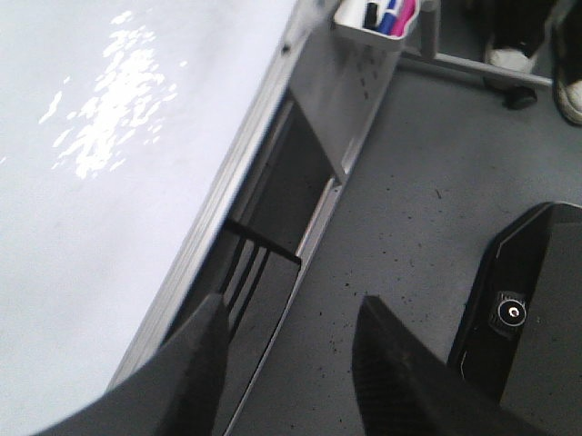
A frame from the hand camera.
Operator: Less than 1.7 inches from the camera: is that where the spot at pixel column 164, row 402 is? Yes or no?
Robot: No.
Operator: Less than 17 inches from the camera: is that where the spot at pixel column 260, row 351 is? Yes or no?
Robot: No.
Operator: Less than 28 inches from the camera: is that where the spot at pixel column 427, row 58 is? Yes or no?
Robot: No.
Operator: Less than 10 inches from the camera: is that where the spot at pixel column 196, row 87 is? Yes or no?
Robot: No.
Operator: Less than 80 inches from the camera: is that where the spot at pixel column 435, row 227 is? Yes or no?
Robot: Yes.
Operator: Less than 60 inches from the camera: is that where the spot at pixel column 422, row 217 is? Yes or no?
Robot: Yes.
